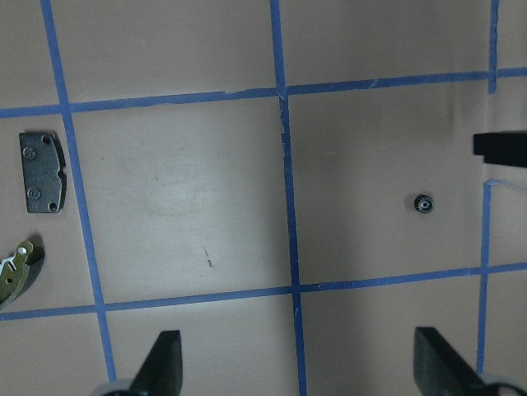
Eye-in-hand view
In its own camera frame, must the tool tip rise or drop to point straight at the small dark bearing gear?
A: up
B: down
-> A
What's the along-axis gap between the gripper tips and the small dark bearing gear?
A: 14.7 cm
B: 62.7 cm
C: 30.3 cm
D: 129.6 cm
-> C
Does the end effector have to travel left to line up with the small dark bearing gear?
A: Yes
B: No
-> B
